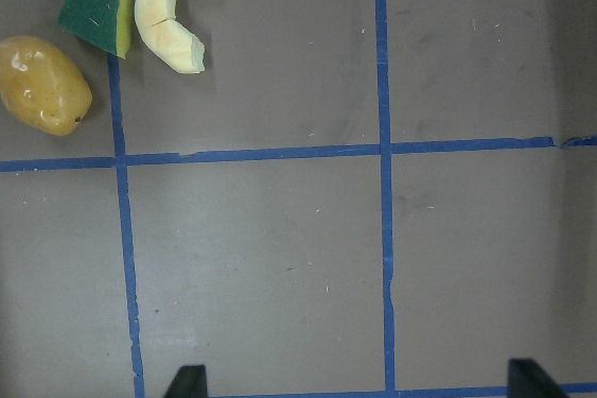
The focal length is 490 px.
the green sponge wedge L/R of the jaws	Left
the green sponge wedge depth (from camera)	41 centimetres
Own-frame vertical gripper shift toward the green sponge wedge	Up
